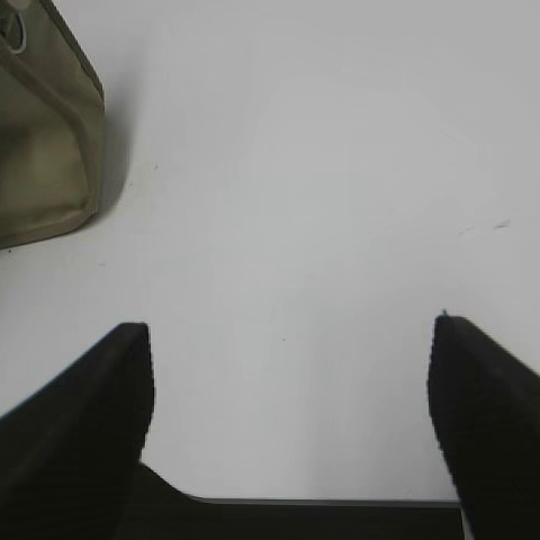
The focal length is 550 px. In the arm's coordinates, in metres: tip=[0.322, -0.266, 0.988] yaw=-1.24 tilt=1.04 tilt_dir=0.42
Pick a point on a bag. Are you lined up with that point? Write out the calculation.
Bag: pixel (14, 147)
Going straight down, the gripper lands at: (348, 530)
Gap right in the image ≈ -0.231 m
Gap up in the image ≈ 0.258 m
Image right, in the arm's axes = (cos(yaw), sin(yaw)) = (cos(-1.24), sin(-1.24)) = (0.325, -0.946)
Image up, in the arm's axes = (-sin(yaw), cos(yaw)) = (0.946, 0.325)
Move = gap right × image right + gap up × image up = -0.231 × (0.325, -0.946) + 0.258 × (0.946, 0.325) = (0.169, 0.302) m
Goal = tip + move = (0.322, -0.266) + (0.169, 0.302) = (0.491, 0.036) m
Distance to move = √(0.169² + 0.302²) = 0.346 m
Lined up (within 0.02 m)? 0.346 ≥ 0.02, so no
